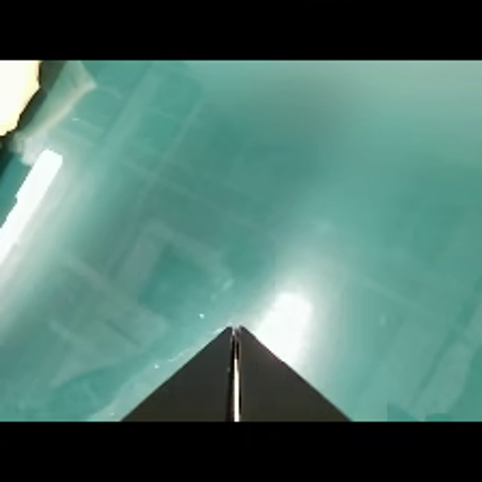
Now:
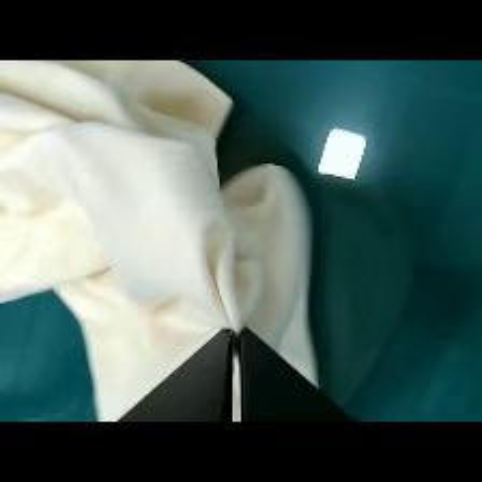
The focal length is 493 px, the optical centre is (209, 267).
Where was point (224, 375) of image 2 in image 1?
on the gripper
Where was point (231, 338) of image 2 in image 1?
on the gripper
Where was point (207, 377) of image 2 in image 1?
on the gripper
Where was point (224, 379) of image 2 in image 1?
on the gripper
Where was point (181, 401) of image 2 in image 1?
on the gripper
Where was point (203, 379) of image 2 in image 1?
on the gripper
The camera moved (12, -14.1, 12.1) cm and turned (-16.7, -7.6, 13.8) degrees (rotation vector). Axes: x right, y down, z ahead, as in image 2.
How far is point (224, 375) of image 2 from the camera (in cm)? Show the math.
Match in image 1: it moves with the camera, so can't triangulate
Depth: about 12.7 cm
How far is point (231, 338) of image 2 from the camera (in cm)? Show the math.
Match in image 1: it moves with the camera, so can't triangulate
Depth: about 15.7 cm
